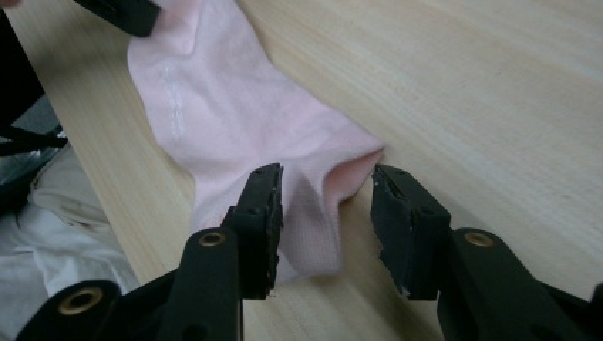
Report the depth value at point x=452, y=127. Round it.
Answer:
about 5 inches
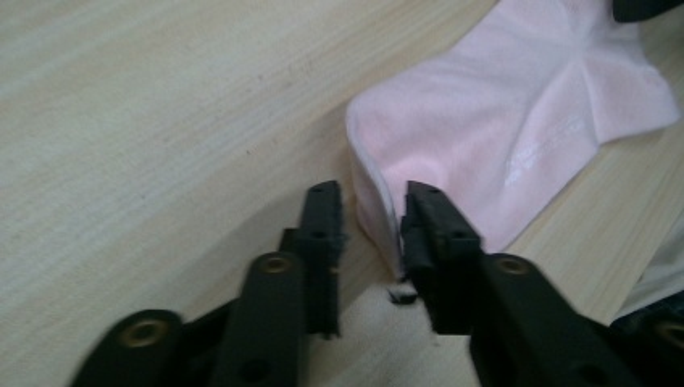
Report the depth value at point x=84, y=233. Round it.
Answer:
about 4 inches
